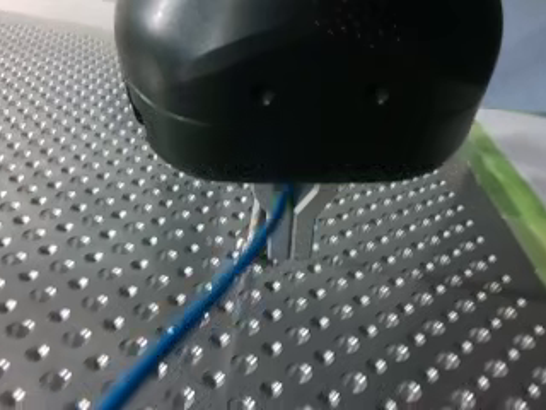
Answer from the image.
[request] Looking at this photo, what's the depth of point x=12, y=248 in centimeters?
[reply] ~22.0 cm
[request] Is the camera closer to point x=188, y=238 than to point x=133, y=359?
[reply] no
[request] What distance is point x=490, y=171 from the camera at in centimeters?
[reply] ~42.2 cm
[request] Is point x=121, y=250 further back in the scene than point x=388, y=197?
[reply] no
[request] Measure the straight-line distance from point x=388, y=197 to point x=12, y=248. Measure in centimeters.
[reply] ~22.4 cm
[request] What's the camera's distance to point x=500, y=200 in centimeters?
[reply] ~37.1 cm
